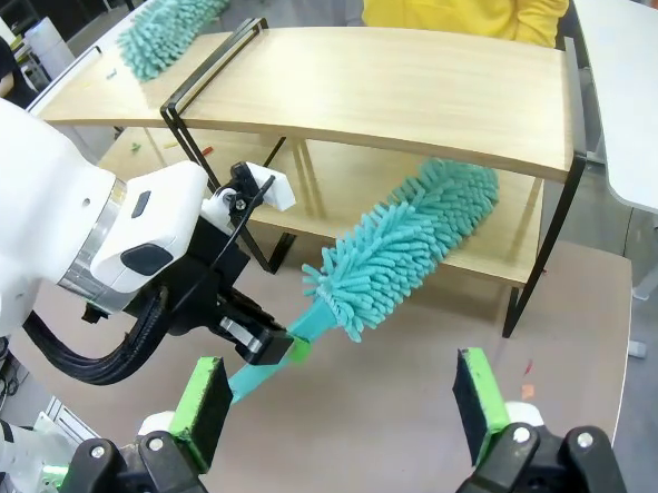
Which is closer to where the photo was taken from, the spot at pixel x=148, y=234 or the spot at pixel x=156, y=382?
Answer: spot at pixel x=148, y=234
So how far away from us is the spot at pixel x=311, y=145 in this picture (inches)? Digits only.
Answer: 24.2
Tell me how far into the scene the spot at pixel x=218, y=483 sits, measured from the camera. Report lengths in inches. Digits only.
Answer: 20.0
